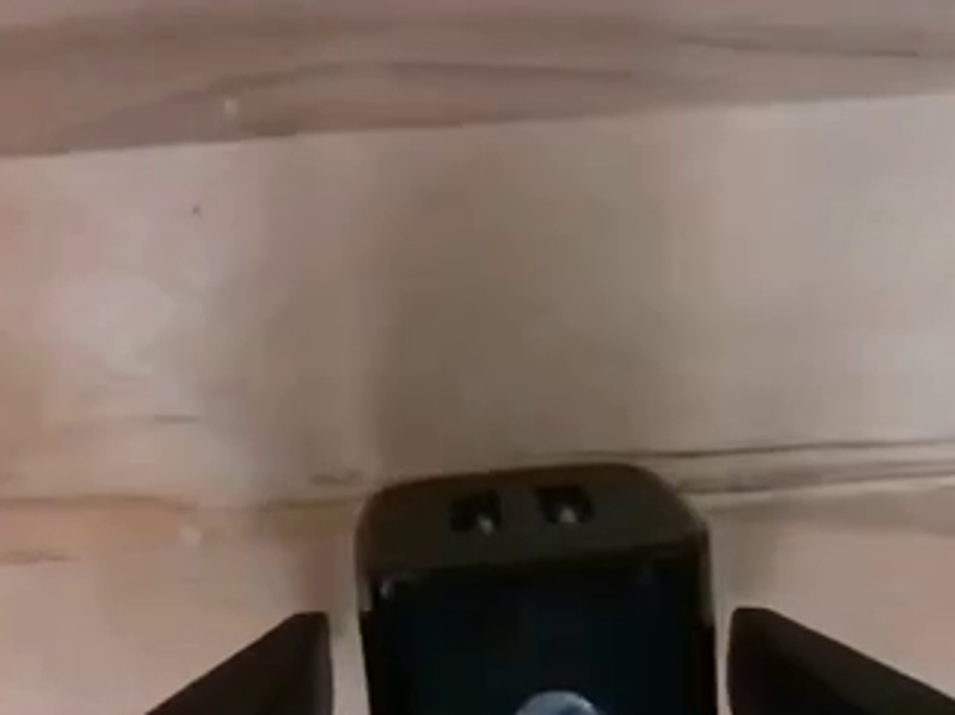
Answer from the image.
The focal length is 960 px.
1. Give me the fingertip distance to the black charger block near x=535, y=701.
2.4 cm
